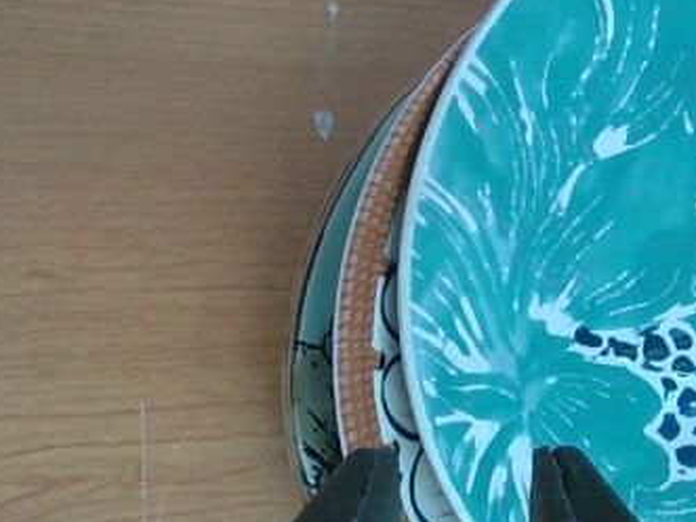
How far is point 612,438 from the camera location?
0.661 feet

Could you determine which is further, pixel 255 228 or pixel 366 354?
pixel 255 228

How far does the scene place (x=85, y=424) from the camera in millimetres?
218

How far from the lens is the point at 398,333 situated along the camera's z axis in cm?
18.6

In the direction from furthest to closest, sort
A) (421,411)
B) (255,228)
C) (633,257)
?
(255,228) → (633,257) → (421,411)

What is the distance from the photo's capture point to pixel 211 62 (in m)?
0.231

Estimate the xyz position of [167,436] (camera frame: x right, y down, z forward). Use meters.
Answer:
(-0.045, 0.044, 0.220)

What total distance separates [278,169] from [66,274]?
6.0 centimetres

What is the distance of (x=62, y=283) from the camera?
0.722 feet

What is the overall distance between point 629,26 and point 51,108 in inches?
5.96

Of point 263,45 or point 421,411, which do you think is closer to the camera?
point 421,411

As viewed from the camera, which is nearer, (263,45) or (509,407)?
(509,407)

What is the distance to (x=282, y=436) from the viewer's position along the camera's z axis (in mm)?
224

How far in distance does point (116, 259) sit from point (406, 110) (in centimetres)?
8.7

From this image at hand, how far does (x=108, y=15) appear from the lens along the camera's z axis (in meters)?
0.228

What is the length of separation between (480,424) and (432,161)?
0.062m

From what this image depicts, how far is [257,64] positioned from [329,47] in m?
0.021

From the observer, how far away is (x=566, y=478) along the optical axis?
0.080 m

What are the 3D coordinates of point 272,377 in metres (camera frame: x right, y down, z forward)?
(-0.019, 0.031, 0.225)

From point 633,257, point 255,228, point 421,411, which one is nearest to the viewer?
point 421,411

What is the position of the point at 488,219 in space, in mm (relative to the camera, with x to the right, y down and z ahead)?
(34, -10, 195)

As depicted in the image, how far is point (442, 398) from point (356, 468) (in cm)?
10.5

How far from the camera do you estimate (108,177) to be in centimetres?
22.4
